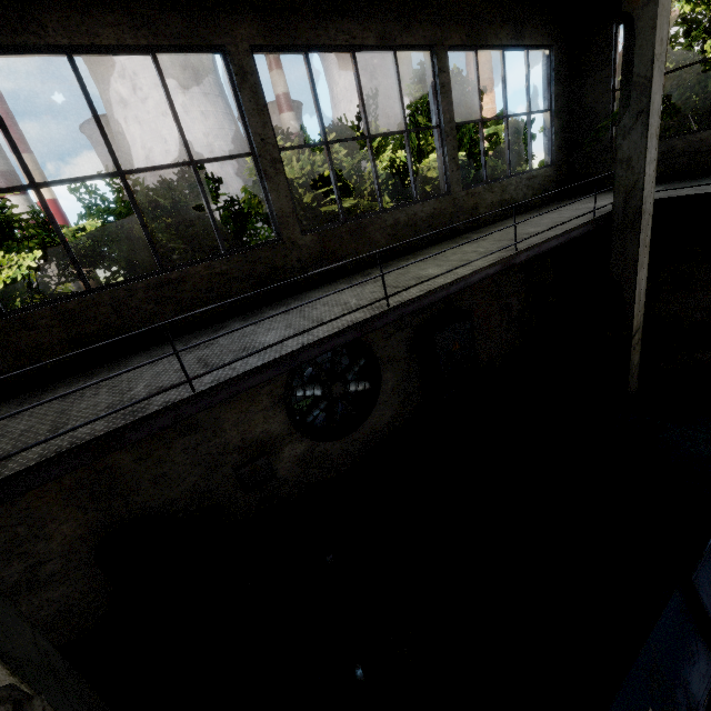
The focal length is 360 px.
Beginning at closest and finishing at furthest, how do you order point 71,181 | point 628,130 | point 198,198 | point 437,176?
point 71,181 → point 628,130 → point 437,176 → point 198,198

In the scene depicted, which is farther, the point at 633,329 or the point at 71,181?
the point at 633,329

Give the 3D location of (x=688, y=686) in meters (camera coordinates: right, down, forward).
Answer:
(2.64, 2.63, 2.82)

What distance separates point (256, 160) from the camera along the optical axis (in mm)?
5461

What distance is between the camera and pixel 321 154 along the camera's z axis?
41.3ft

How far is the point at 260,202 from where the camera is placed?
1442 centimetres

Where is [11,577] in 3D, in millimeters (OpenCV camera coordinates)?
(-4609, 2971, 4766)

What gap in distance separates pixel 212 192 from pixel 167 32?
15.6 m

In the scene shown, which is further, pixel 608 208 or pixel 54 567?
pixel 608 208

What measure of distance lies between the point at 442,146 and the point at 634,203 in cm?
373

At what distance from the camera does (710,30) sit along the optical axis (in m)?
15.3

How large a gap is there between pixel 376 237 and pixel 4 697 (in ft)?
23.0

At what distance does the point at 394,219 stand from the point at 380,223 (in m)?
0.37

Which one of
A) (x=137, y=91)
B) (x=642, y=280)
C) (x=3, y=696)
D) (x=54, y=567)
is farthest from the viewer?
(x=137, y=91)

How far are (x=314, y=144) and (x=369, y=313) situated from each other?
3577mm

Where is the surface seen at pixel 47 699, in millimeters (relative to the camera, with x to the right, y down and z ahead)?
(-2244, 2503, 2588)

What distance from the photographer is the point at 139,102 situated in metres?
58.3

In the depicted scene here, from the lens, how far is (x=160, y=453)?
18.0ft

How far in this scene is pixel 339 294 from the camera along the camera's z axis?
17.9 ft

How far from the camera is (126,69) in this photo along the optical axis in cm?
5678

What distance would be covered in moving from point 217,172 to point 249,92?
67.9 m

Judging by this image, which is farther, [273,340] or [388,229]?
[388,229]

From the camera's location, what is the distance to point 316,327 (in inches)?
148
